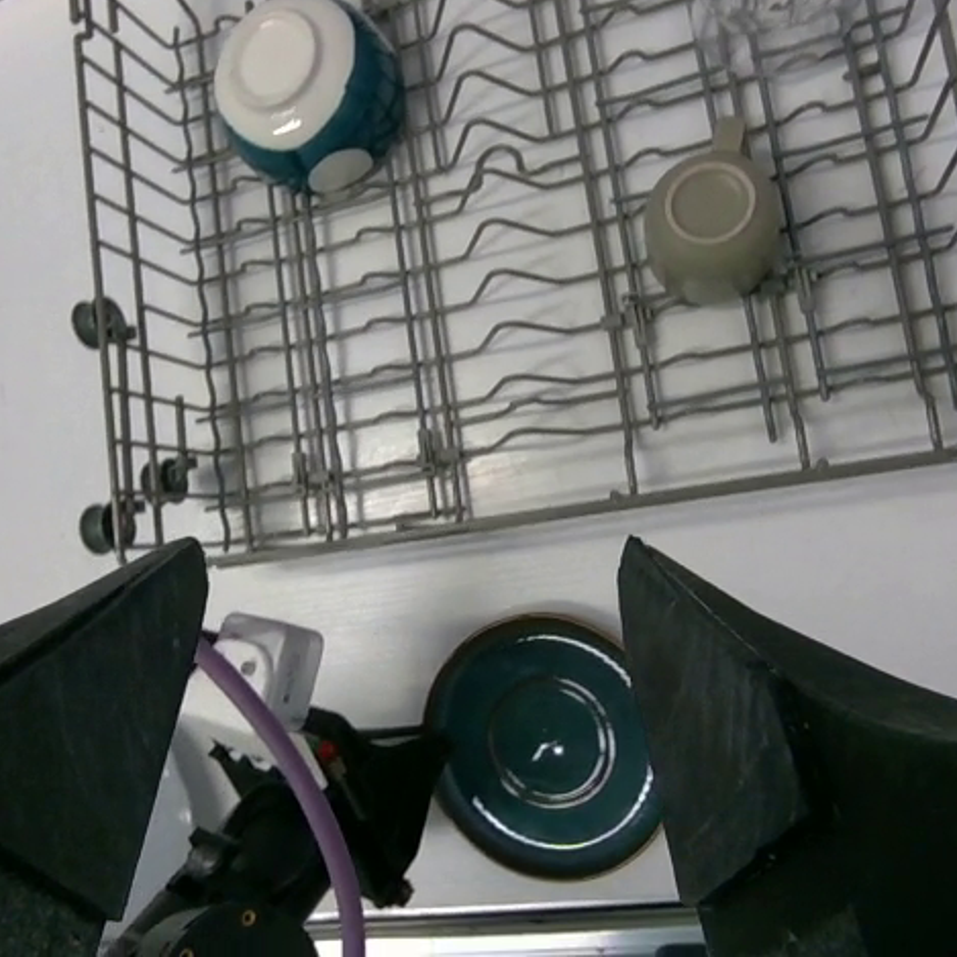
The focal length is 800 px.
lens-to-teal plate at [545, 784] distance - 0.433 metres.
forward reach from fingertips to the rack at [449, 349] - 0.275 metres.
lateral correction for the rack - 0.011 metres right.
the teal plate left/right of gripper - Right.
